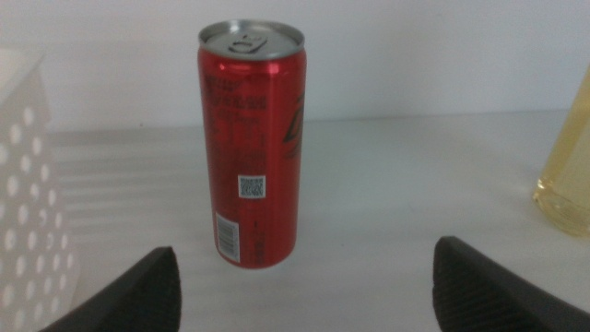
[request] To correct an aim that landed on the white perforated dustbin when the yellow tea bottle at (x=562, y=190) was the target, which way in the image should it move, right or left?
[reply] Right.
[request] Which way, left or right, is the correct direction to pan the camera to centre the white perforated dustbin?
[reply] Left.
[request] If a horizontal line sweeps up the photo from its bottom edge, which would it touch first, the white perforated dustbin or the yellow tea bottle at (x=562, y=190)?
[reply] The white perforated dustbin.
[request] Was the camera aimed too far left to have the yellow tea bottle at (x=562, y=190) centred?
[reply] Yes.
